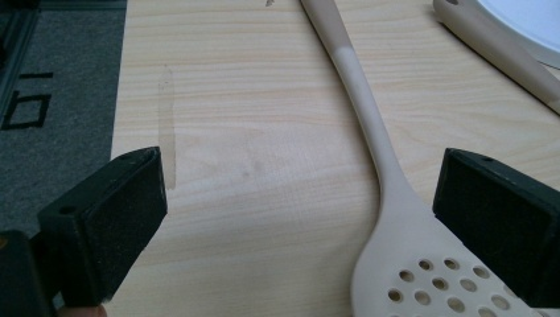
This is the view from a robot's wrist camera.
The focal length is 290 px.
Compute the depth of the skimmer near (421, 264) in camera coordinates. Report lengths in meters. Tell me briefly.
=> In this image, the depth of the skimmer near (421, 264) is roughly 0.147 m.
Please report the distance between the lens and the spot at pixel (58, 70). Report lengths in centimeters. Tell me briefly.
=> The range from the camera to the spot at pixel (58, 70) is 89.3 cm.
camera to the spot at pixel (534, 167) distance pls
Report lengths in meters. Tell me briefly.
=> In camera coordinates, the spot at pixel (534, 167) has a depth of 0.186 m.
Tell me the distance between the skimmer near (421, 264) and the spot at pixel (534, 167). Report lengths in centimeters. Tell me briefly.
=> As the crow flies, the skimmer near (421, 264) to the spot at pixel (534, 167) is 11.2 cm.
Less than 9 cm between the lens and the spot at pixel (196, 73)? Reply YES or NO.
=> NO
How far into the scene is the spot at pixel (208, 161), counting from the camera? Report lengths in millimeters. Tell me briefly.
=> In camera coordinates, the spot at pixel (208, 161) has a depth of 170 mm.
